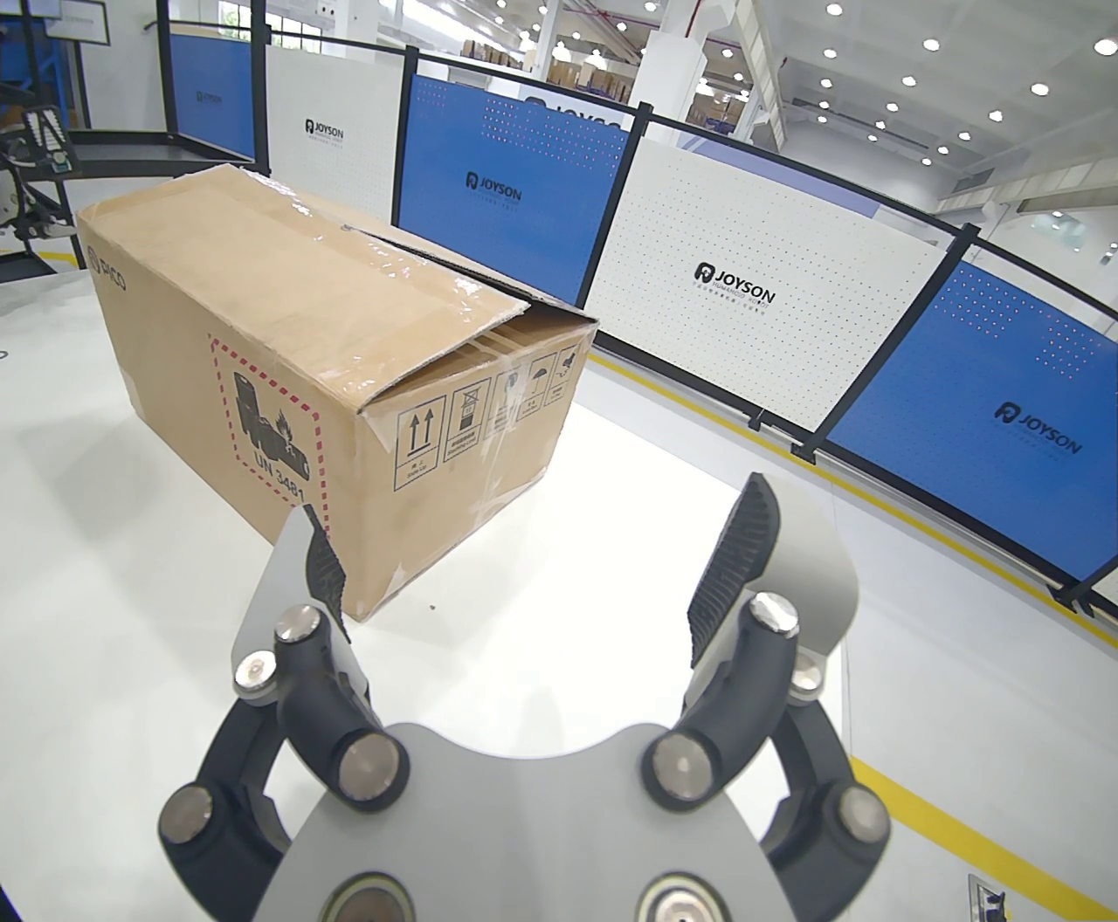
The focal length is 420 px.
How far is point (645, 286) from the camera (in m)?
2.330
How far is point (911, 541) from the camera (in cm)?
187.3
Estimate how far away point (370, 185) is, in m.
2.704
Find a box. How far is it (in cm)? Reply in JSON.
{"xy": [287, 348], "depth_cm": 19.0}
